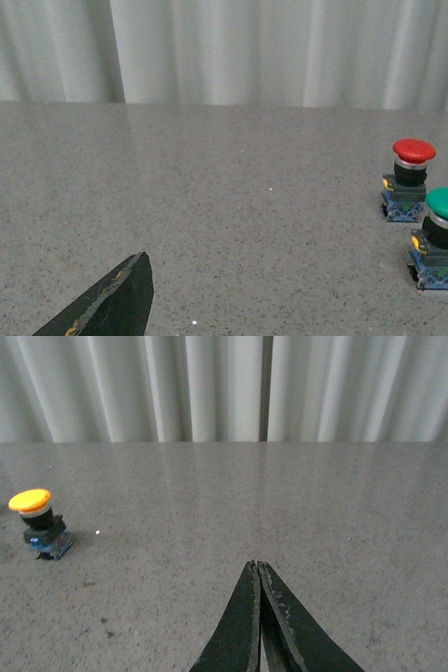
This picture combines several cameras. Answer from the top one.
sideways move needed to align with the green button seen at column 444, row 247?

0.12 m right

